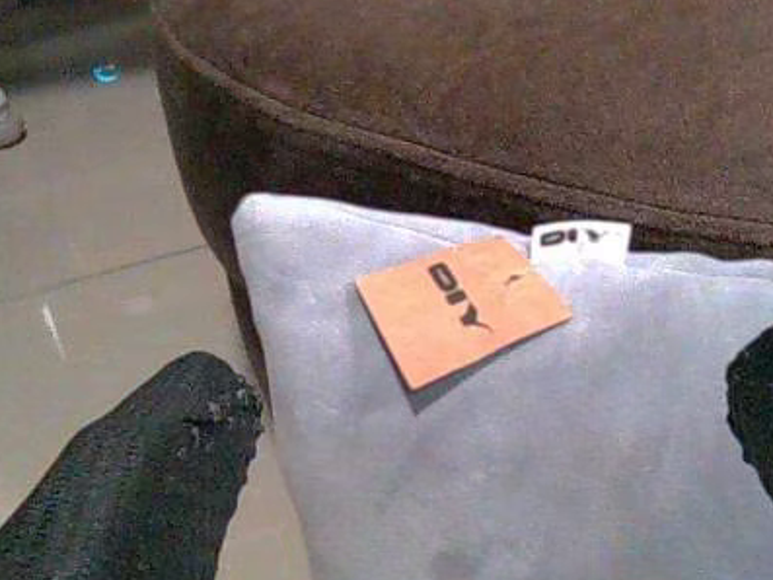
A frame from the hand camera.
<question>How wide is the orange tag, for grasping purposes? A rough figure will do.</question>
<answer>5 cm.</answer>
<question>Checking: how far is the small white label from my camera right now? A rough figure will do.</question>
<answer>25 cm.</answer>
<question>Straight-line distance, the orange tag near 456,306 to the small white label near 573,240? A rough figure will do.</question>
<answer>4 cm.</answer>
